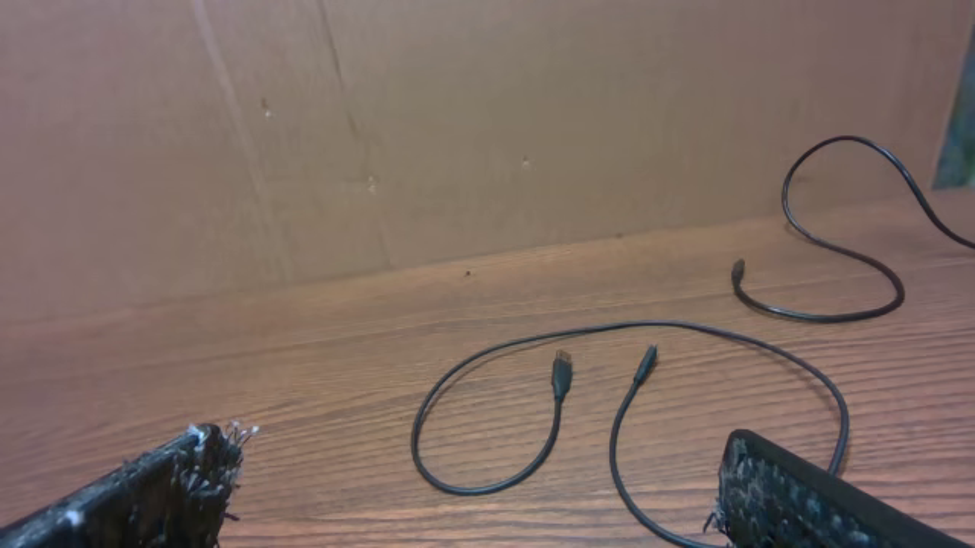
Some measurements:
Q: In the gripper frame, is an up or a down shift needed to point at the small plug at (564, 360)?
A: Down.
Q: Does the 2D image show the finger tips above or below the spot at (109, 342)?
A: Below.
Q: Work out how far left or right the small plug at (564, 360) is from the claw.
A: 6.6 centimeters to the right.
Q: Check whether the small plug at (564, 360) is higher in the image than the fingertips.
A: Yes.
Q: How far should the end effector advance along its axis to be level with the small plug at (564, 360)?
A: 27.2 centimeters.
